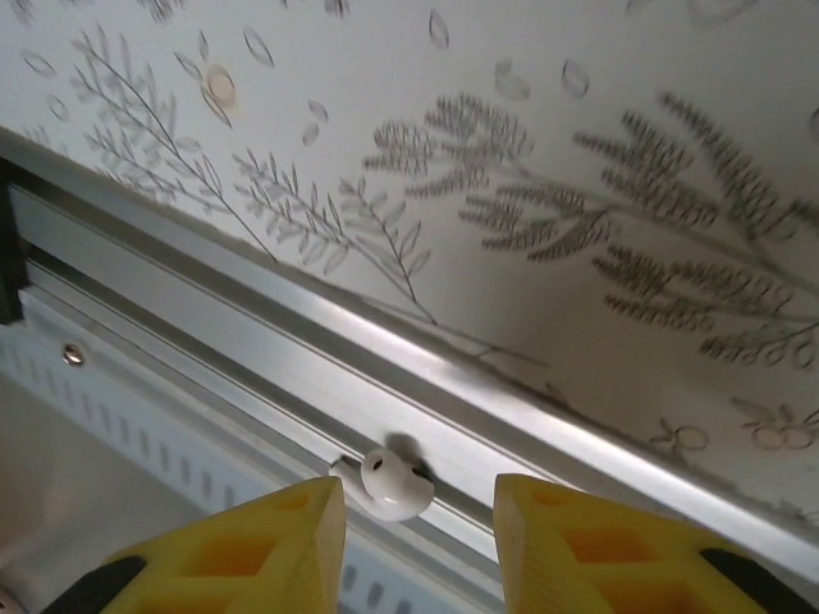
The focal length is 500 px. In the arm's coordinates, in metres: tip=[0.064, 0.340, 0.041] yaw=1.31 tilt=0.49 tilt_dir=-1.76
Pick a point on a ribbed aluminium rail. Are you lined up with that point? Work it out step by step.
Ribbed aluminium rail: pixel (218, 288)
Going straight down, the gripper lands at: (479, 403)
Offset right in the picture ~ -0.080 m
Offset up in the picture ~ 0.014 m
Picture right, in the arm's axes = (cos(yaw), sin(yaw)) = (cos(1.31), sin(1.31)) = (0.258, 0.966)
Picture up, in the arm's axes = (-sin(yaw), cos(yaw)) = (-0.966, 0.258)
Move = offset right * picture right + offset up * picture up = -0.080 * (0.258, 0.966) + 0.014 * (-0.966, 0.258) = (-0.034, -0.074) m
Goal = tip + move = (0.064, 0.340) + (-0.034, -0.074) = (0.030, 0.266) m
Length of the move = sqrt((-0.034)**2 + (-0.074)**2) = 0.081 m
Lined up (within 0.02 m)? 0.081 >= 0.02, so no
